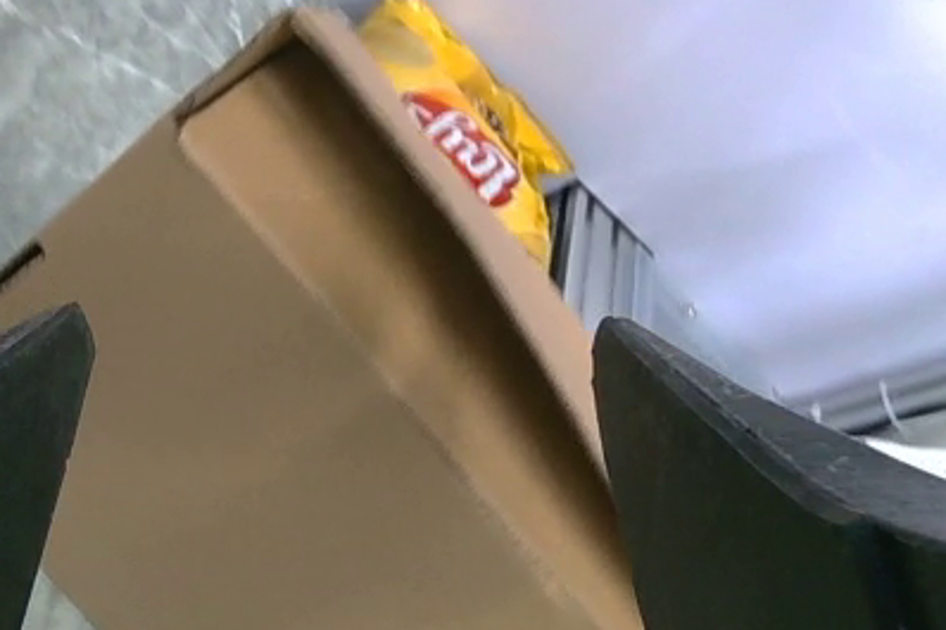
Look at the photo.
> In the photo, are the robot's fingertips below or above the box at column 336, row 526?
above
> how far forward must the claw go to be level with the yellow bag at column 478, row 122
29.6 centimeters
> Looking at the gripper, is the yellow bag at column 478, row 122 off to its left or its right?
right
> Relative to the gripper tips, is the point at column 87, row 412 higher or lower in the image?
lower
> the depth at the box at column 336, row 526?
22.1 centimeters
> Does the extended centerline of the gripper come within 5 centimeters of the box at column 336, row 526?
no
